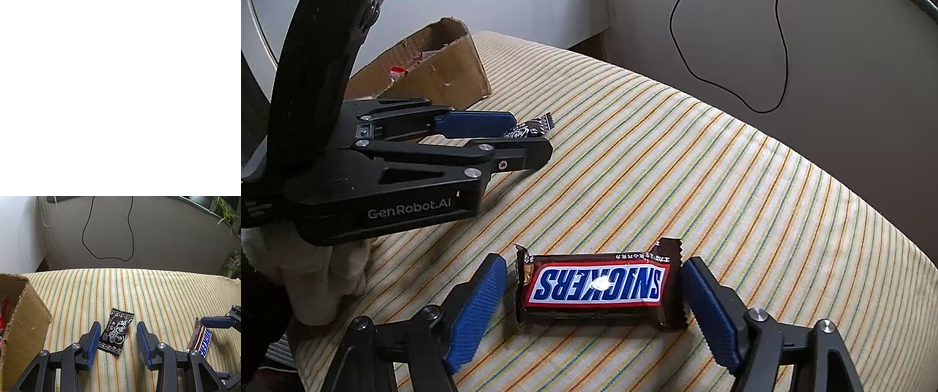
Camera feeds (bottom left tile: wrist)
what is distance of the candy at (115,333) to the camera
Report lengths in inches. Roughly is fine.
Answer: 4in
Tell me how far it is between the striped bed at (157,291) and the candy at (115,333). Report lengths in inches. Roughly is fine.
Answer: 4in
depth check: the point at (43,285) beyond the point at (163,221)?
Answer: No
Need to know the nearer one: the point at (119,387) or the striped bed at (157,291).
Answer: The point at (119,387)
From the camera, how far is the point at (88,375), in inches? Roughly is fine.
Answer: 3in
Are the camera and the point at (34,268) separated by more than 9.1in?
Answer: Yes
How far is the point at (135,350) from the point at (88,375), in inches? Roughly is fine.
Answer: 2in
